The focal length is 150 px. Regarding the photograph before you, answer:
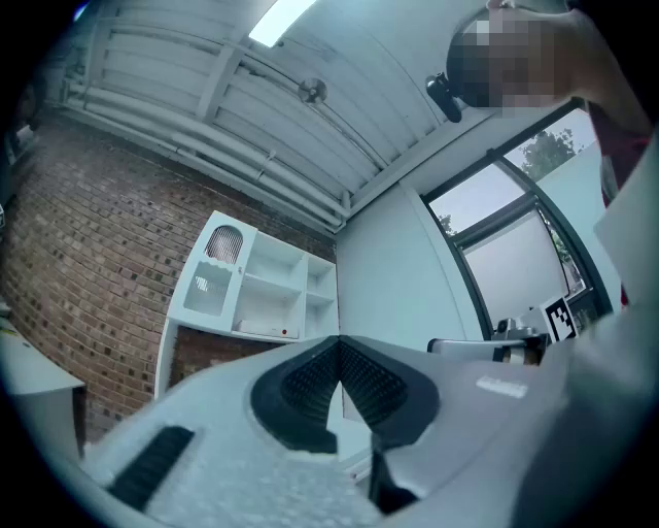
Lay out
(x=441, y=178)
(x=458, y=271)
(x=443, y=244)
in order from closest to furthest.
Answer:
(x=458, y=271), (x=443, y=244), (x=441, y=178)

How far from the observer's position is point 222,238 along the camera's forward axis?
2.558ft

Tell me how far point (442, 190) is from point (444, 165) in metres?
0.266

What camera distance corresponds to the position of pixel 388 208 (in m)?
1.513

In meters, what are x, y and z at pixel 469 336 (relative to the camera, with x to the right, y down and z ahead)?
(0.750, 0.411, 0.641)

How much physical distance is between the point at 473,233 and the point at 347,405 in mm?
1699

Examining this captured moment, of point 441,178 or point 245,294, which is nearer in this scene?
point 245,294

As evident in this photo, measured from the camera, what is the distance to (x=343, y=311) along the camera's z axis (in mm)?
1496

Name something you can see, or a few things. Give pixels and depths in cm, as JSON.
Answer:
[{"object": "closed door", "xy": [211, 274], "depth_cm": 77.5}]

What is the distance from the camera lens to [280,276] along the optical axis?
122.1cm

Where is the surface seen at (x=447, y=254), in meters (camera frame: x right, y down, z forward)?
(0.781, -0.053, 0.918)

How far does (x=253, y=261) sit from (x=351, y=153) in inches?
56.61

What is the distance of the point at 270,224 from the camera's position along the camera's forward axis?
56.88 inches

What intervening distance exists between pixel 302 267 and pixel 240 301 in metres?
0.498

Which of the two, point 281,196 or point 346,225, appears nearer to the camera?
point 281,196

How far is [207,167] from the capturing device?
1105mm

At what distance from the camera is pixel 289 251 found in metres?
1.161

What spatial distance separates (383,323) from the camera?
1134 mm
